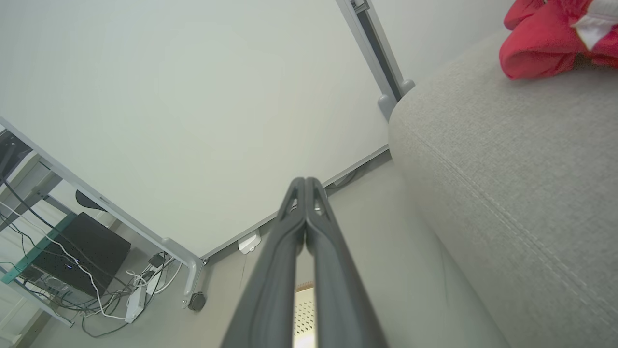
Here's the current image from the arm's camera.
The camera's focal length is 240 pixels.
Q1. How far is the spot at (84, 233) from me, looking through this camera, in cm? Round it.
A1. ~158 cm

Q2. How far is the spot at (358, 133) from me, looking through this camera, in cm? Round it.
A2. ~79 cm

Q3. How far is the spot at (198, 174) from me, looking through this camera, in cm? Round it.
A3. ~81 cm

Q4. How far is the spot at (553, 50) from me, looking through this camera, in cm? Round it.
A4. ~21 cm

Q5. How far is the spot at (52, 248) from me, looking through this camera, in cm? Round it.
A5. ~126 cm

